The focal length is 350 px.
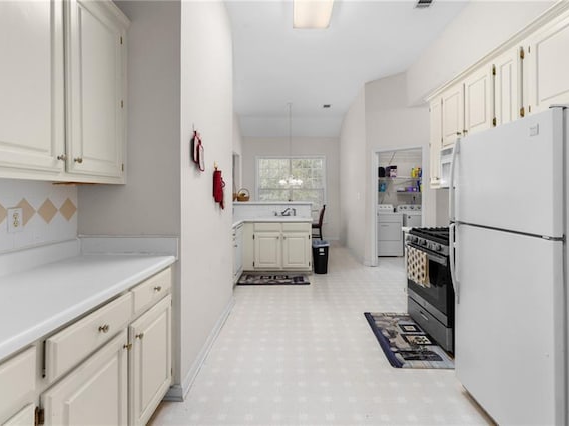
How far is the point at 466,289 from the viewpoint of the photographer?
2.01m

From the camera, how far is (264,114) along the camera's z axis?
786 cm

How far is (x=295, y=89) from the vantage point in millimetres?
6152

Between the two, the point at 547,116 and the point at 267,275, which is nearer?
the point at 547,116

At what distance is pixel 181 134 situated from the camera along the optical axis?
2.10 m

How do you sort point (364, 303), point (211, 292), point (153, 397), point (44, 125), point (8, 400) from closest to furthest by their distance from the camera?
point (8, 400) → point (44, 125) → point (153, 397) → point (211, 292) → point (364, 303)

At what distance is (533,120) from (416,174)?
631cm

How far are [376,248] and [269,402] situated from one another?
14.3 ft

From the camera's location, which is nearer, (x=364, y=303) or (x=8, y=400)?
(x=8, y=400)

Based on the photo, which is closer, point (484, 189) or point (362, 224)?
point (484, 189)

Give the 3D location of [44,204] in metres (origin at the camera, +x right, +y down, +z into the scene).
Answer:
(-1.26, -0.04, 1.82)

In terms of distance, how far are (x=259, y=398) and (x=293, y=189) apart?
7.04 metres

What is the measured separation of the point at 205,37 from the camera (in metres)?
2.66

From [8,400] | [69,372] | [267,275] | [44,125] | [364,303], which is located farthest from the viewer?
[267,275]

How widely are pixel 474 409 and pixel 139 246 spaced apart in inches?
85.5

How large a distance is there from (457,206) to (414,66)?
3.81 metres

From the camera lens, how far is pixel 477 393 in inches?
75.4

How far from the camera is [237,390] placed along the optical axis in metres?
2.17

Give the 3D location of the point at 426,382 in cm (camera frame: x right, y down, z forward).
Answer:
(93, 112, 227)

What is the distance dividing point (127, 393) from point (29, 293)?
59cm

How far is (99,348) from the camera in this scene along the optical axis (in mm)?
1278

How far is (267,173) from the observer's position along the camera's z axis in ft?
29.3

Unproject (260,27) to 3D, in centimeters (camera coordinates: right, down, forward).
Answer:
(-27, -213, 395)
